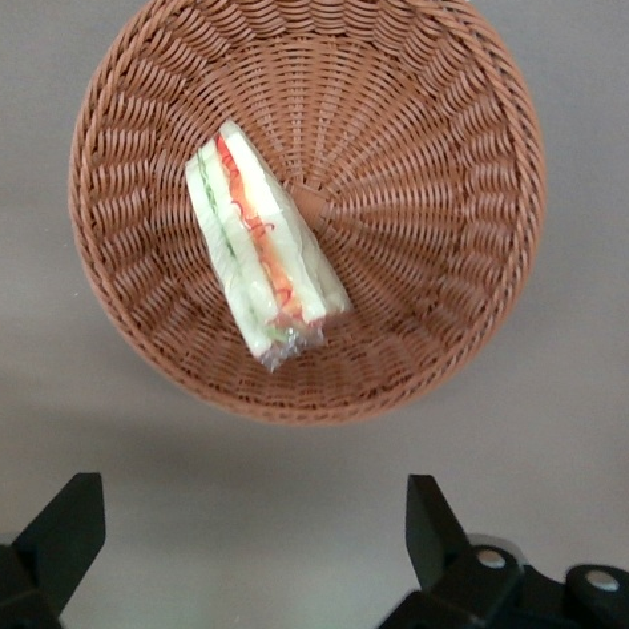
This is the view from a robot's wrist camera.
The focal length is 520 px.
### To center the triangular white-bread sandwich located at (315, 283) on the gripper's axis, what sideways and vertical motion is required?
right 0.022 m, up 0.051 m

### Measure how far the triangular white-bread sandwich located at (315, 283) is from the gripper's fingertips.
0.131 m

